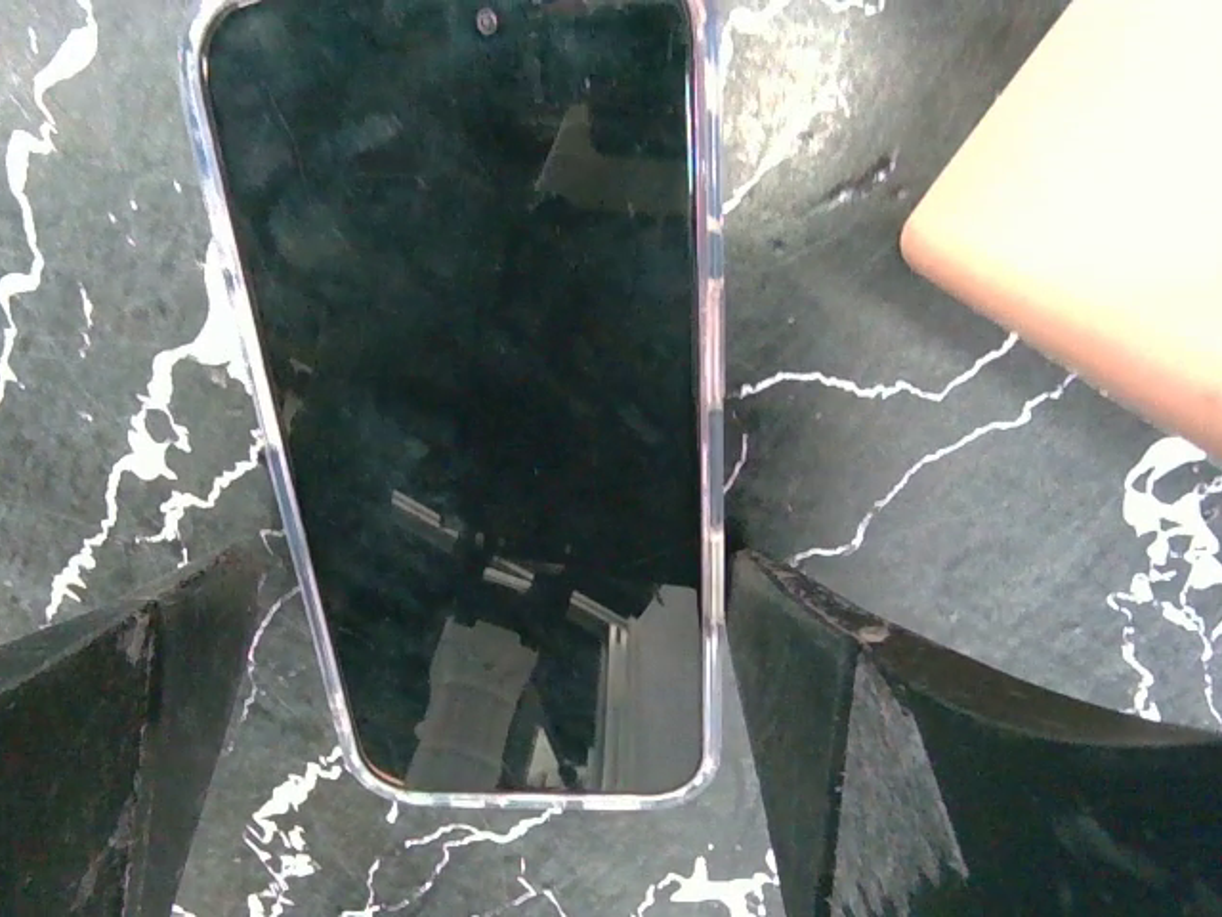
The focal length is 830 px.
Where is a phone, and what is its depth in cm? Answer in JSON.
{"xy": [459, 161], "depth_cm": 12.2}
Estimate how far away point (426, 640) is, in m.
0.158
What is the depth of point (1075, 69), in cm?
10.3
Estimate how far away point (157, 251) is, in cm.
13.9
